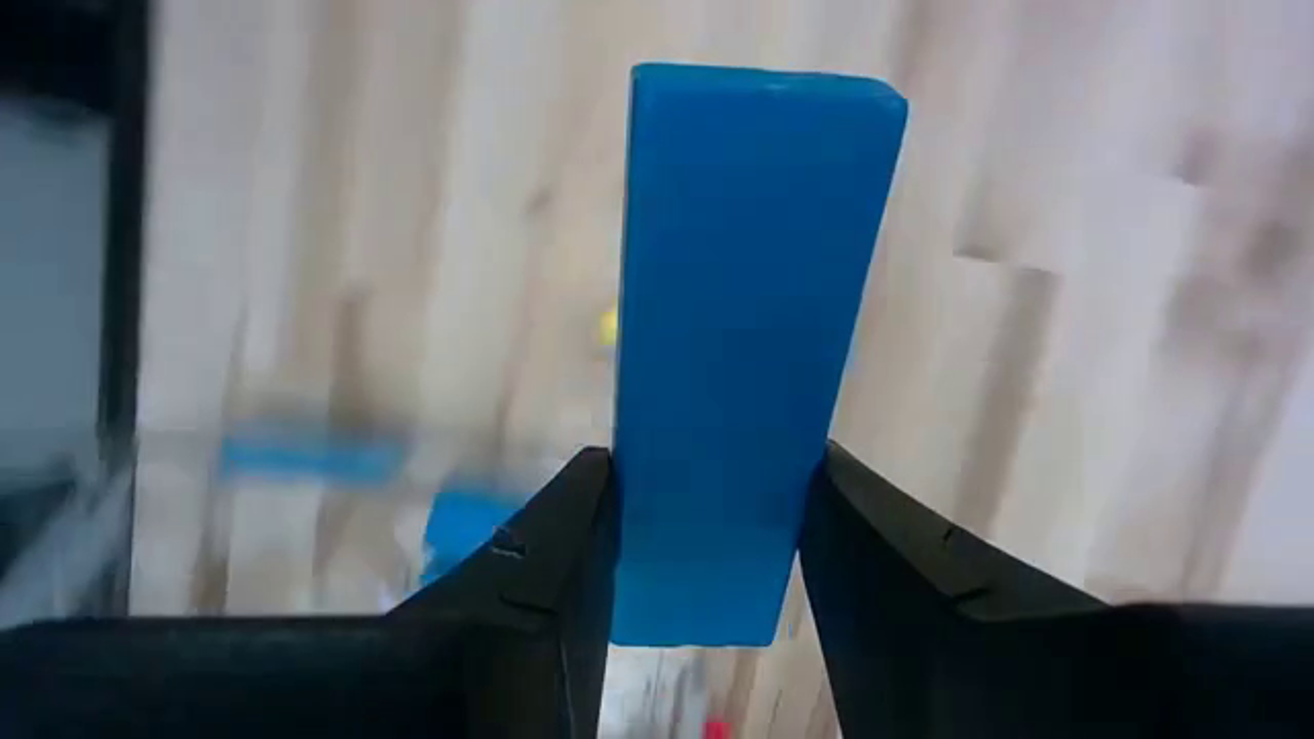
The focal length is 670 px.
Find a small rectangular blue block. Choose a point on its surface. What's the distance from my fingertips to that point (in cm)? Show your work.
Where the fingertips would meet: pixel (720, 479), depth ≈ 10.9 cm
Small rectangular blue block: pixel (764, 146), depth ≈ 7.3 cm
Forward = object depth − fingertip depth = 7.3 − 10.9 = -3.6 cm
Right of the fingertips ≈ 0.1 cm
Down from the fingertips ≈ -4.2 cm
Total distance = √(forward² + right² + down²) = √((-3.6)² + 0.1² + (-4.2)²) = 5.5 cm
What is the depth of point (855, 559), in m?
0.079
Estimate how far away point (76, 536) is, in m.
0.335
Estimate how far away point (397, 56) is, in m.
0.286
